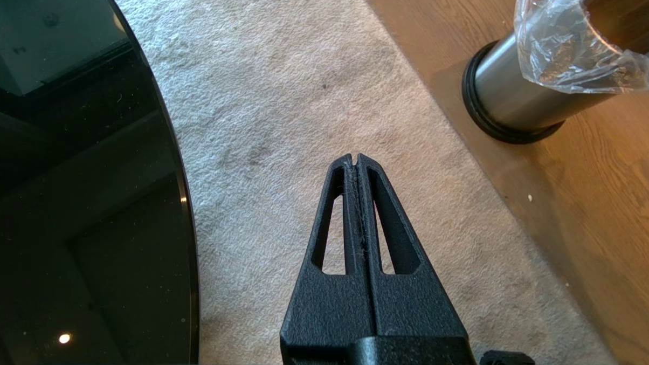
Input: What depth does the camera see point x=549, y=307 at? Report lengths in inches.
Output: 26.2 in
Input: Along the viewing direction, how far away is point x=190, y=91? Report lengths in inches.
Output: 28.2 in
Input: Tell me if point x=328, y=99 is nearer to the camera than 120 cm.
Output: yes
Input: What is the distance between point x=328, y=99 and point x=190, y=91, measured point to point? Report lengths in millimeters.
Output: 280 mm
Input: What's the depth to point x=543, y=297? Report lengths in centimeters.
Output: 66.9 cm
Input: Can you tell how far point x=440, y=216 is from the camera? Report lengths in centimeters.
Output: 68.9 cm
